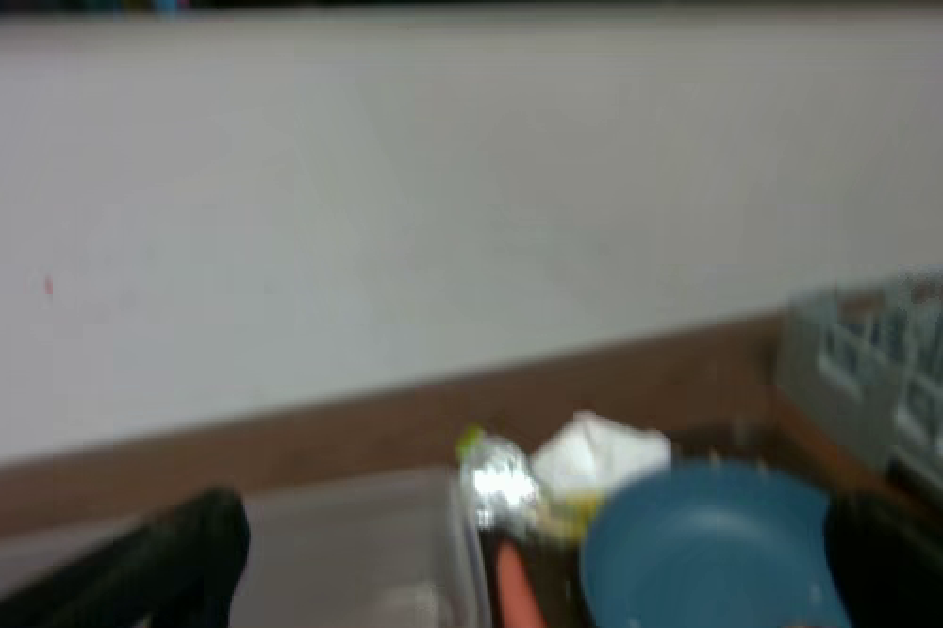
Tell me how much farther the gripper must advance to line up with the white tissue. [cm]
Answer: The white tissue: 33.5cm.
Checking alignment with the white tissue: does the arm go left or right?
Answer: right
